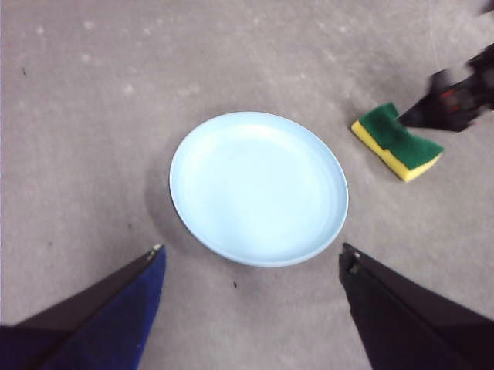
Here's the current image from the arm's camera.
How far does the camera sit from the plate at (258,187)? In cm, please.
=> Around 40.8 centimeters.
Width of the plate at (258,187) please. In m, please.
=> Around 0.201 meters, I'd say.
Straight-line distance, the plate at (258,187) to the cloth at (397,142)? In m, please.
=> 0.193 meters
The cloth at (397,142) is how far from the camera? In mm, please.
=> Estimated at 452 millimeters.
